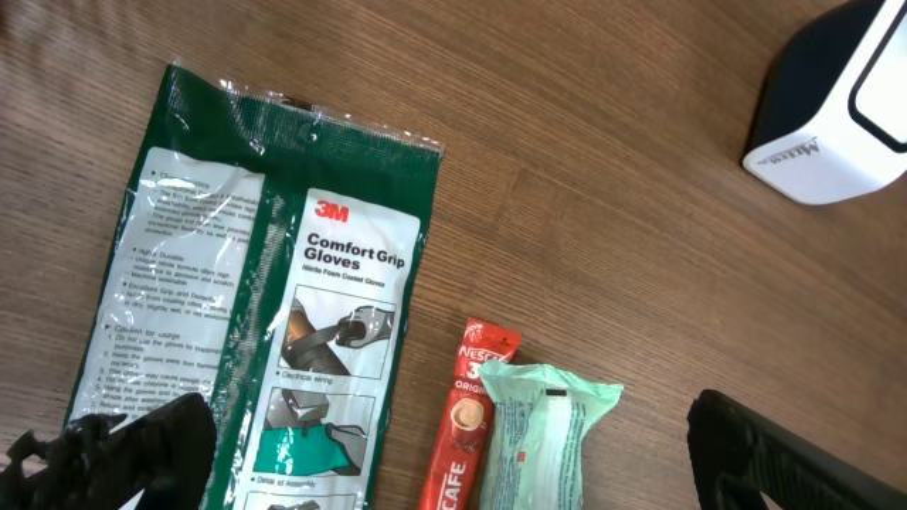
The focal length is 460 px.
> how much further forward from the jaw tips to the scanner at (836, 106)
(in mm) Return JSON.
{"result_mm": 222}
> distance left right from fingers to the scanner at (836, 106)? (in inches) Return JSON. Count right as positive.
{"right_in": 9.3}
